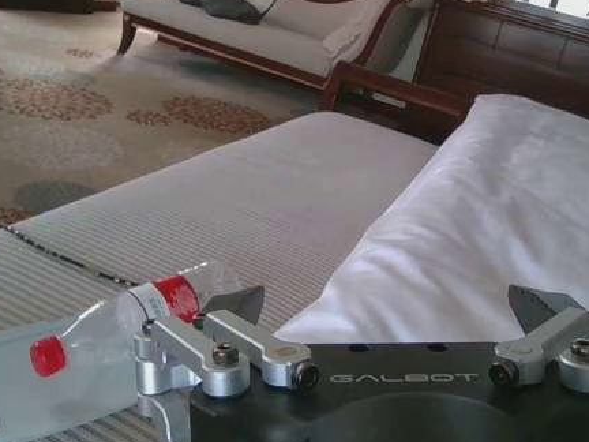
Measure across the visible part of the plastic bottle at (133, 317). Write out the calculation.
Real size ≈ 20.8 cm
Opposite edges: (37, 372), (224, 266)
Apparent size = √((224 - 37)² + (372 - 266)²) = 215 px
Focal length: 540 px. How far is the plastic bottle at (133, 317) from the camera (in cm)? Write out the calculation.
Depth = focal length × real size / apparent size = 540 × 20.8 / 215 = 52.2 cm
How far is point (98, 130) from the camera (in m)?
2.21
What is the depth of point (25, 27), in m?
3.45
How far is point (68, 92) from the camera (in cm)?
253.9
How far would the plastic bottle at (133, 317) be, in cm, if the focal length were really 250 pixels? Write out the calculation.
Depth = focal length × real size / apparent size = 250 × 20.8 / 215 = 24.2 cm
